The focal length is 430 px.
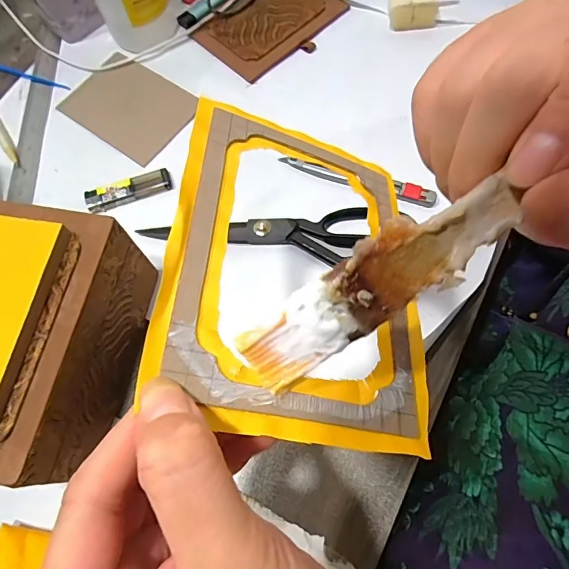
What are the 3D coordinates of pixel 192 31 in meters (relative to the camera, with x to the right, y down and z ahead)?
(-0.106, -0.290, 0.496)

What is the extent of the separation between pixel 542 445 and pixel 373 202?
5.78 inches

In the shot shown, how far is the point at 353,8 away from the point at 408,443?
0.507m

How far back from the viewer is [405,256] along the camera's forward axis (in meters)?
0.130

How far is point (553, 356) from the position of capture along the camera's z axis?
23.3cm

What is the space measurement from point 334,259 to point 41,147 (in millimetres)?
333

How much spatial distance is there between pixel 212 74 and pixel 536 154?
1.419ft

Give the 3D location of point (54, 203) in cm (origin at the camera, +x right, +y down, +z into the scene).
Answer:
(-22.3, -7.8, 42.0)

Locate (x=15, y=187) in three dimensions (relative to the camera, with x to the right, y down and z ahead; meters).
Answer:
(-0.272, -0.098, 0.437)

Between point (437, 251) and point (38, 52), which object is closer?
point (437, 251)

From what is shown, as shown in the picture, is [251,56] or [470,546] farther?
[251,56]

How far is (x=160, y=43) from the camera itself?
49.7 cm

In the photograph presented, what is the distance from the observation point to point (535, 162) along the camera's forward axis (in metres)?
0.112

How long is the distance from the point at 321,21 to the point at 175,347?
0.477 meters

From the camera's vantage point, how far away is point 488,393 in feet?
0.882

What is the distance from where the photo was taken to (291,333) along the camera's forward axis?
139mm

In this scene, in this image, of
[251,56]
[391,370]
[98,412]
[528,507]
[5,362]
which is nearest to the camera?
[391,370]

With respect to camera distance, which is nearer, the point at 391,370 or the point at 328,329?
the point at 328,329

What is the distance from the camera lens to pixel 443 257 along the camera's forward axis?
0.130 meters

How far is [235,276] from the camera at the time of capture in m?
0.400

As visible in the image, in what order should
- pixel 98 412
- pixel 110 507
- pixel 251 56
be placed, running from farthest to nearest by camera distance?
1. pixel 251 56
2. pixel 98 412
3. pixel 110 507

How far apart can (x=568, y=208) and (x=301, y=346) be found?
0.084m

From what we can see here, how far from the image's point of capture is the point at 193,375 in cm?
14.0
